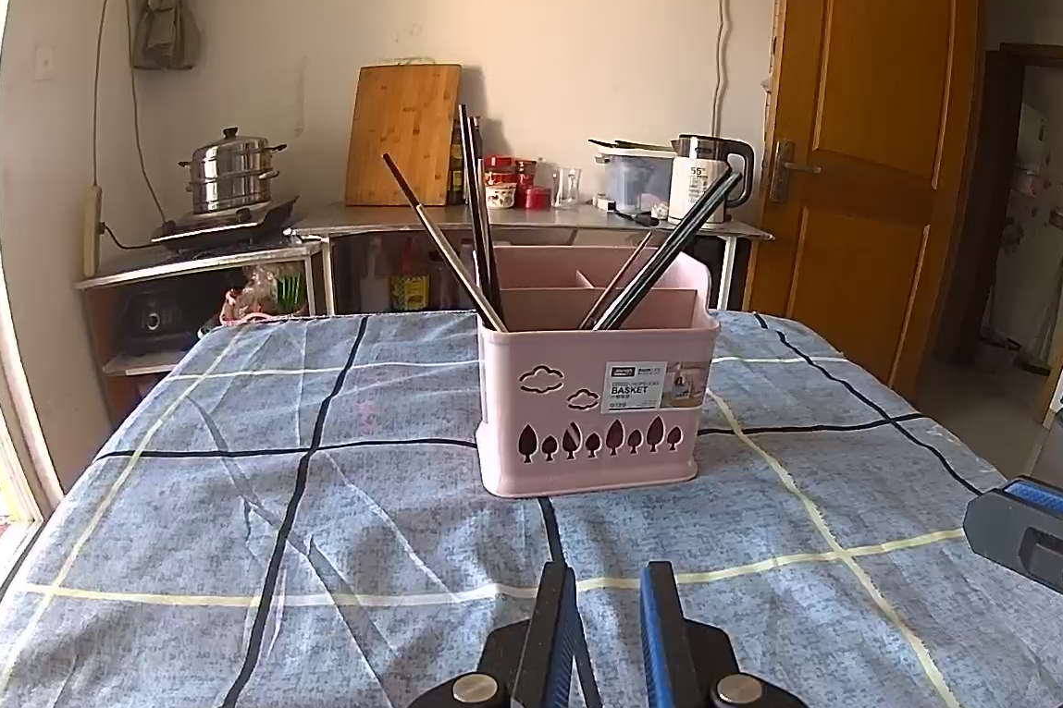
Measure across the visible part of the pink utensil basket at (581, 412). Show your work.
Actual size ≈ 14.1 cm
Opposite edges: (480, 370), (707, 374)
Size in the image = √((707 - 480)² + (374 - 370)²) = 227 px
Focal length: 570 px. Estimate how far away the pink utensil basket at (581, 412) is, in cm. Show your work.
Depth = focal length × actual size / size in the image = 570 × 14.1 / 227 = 35.4 cm
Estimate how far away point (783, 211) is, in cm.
147.3
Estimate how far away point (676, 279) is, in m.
0.40
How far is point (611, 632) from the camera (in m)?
0.26
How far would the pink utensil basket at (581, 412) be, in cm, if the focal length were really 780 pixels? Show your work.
Depth = focal length × actual size / size in the image = 780 × 14.1 / 227 = 48.4 cm
